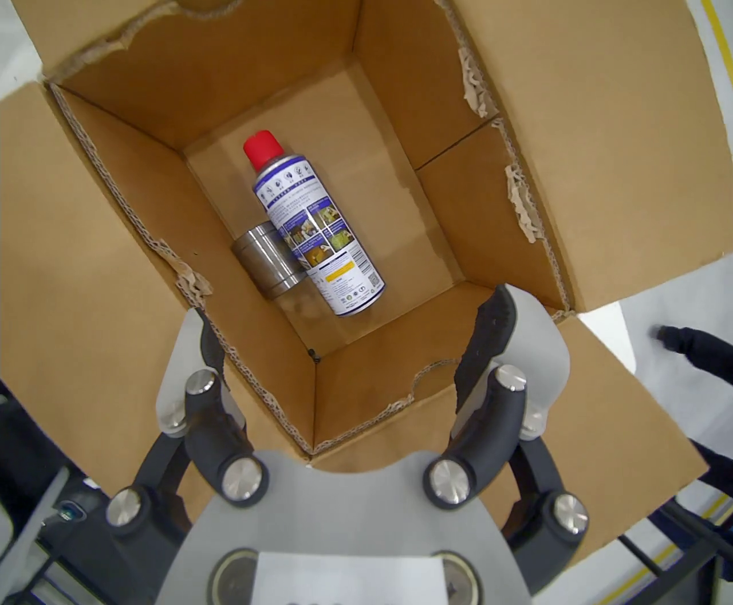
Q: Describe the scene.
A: An open cardboard box with torn edges holds a white and blue spray can with a red cap, lying against a shiny metal cylinder. A grey and black gripper reaches in from the bottom of the view. Pale floor with yellow lines shows around the box.
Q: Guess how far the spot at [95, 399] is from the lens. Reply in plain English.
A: Roughly 157 millimeters from the viewpoint.
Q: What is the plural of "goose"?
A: Geese
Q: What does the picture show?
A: A robot gripper is positioned over an open cardboard box containing a spray can and a metal cylinder.
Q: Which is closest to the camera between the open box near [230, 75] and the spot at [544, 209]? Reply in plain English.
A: That's the spot at [544, 209].
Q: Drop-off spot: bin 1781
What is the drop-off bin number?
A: The drop-off bin number is 1781.
